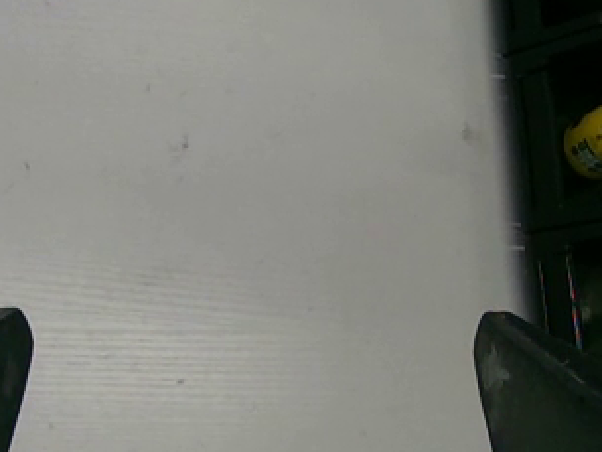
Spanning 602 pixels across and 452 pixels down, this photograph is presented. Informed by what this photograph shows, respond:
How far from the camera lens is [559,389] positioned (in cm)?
10.6

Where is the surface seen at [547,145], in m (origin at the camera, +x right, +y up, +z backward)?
(0.152, 0.050, -0.482)

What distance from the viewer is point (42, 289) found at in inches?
17.32

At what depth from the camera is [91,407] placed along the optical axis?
429mm

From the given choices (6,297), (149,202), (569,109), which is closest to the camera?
(6,297)

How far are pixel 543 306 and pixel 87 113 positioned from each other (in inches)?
12.07

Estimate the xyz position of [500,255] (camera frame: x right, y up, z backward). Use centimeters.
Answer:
(12.9, -1.9, -50.6)

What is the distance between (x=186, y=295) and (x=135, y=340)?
0.131 ft

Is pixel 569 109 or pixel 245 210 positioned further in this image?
pixel 569 109

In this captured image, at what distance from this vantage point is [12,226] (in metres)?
0.45

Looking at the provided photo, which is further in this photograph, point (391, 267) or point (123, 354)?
point (391, 267)

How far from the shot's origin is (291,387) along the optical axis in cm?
45.5

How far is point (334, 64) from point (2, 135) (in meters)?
0.22

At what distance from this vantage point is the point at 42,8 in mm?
485

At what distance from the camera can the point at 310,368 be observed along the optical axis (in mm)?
460

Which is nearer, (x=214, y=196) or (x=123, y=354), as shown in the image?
(x=123, y=354)

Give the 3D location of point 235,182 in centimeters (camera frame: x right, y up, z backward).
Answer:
(-4.1, 2.7, -48.1)

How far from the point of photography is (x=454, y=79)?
534 millimetres

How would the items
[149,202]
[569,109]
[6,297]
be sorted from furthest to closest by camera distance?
1. [569,109]
2. [149,202]
3. [6,297]

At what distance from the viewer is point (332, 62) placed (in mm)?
517

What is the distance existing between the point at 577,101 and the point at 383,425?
0.26 meters

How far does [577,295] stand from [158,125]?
27.3 cm

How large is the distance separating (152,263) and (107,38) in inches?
5.88
